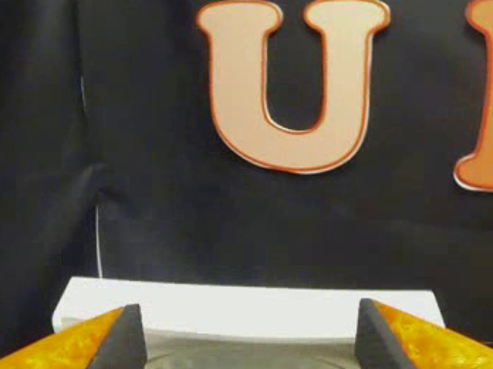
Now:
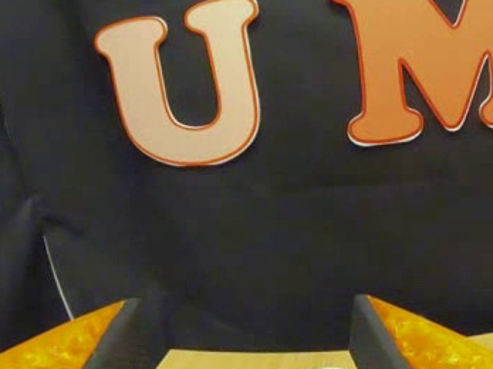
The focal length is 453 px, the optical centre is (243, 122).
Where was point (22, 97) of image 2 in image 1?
[105, 61]
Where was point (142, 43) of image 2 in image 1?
[251, 28]
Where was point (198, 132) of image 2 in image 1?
[292, 137]
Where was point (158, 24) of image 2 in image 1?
[272, 12]
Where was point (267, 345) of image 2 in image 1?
hidden
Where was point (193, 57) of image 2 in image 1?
[305, 55]
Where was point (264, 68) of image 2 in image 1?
[380, 84]
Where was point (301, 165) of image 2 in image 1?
[391, 192]
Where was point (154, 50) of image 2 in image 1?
[262, 39]
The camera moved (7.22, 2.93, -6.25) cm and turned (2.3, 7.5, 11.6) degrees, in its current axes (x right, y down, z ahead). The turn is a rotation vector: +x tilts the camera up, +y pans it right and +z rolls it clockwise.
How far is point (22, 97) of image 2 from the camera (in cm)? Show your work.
Same point in image 1: (105, 61)
Lens distortion: too large to triangulate
Estimated depth ≈ 96.2 cm
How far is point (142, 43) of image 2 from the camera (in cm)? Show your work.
Same point in image 1: (251, 28)
Lens distortion: too large to triangulate
Estimated depth ≈ 84.2 cm
